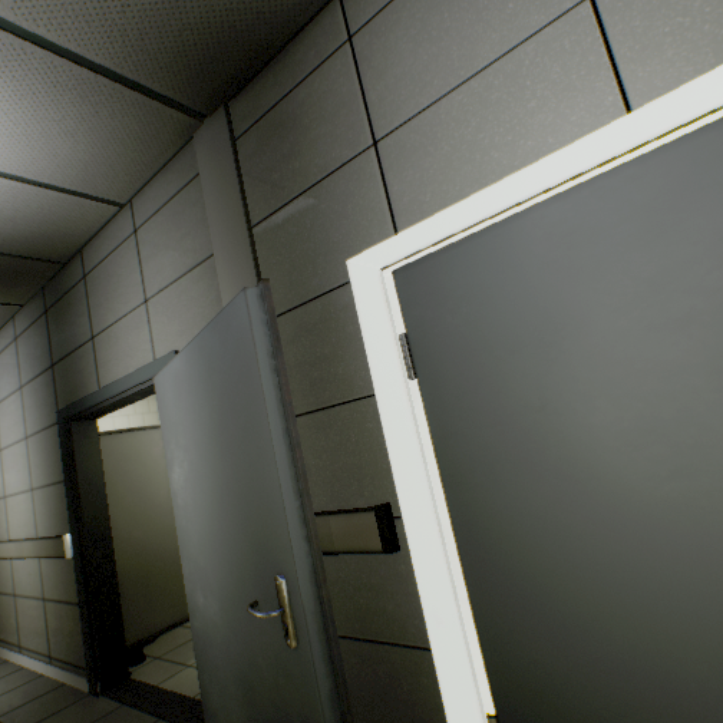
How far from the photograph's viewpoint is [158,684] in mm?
3354

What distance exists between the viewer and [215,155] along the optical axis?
244 cm

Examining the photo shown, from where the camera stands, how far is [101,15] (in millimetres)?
1811

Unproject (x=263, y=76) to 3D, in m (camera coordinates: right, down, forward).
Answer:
(-0.48, -1.39, 2.26)

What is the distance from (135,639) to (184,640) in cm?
52

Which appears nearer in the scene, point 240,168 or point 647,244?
point 647,244

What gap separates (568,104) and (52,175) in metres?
2.72

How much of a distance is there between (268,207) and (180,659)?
145 inches

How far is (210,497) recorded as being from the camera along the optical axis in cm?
204

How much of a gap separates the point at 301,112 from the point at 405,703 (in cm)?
253

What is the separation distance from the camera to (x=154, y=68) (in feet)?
6.88

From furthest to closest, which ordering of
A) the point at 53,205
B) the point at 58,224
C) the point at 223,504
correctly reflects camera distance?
the point at 58,224 > the point at 53,205 > the point at 223,504

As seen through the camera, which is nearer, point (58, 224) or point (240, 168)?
point (240, 168)

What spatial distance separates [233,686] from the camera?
2.00 m

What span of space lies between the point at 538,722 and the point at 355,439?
1119 millimetres

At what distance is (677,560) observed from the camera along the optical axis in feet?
4.09

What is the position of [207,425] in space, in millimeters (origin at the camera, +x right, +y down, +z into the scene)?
(-675, 279, 1995)

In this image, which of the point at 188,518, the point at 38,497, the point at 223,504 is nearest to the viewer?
the point at 223,504

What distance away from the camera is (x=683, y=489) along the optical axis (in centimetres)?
124

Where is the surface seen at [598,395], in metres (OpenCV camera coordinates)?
(0.70, 0.10, 1.36)

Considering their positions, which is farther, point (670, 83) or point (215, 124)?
point (215, 124)

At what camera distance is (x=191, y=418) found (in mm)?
2167

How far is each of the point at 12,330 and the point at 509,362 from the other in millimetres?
4969
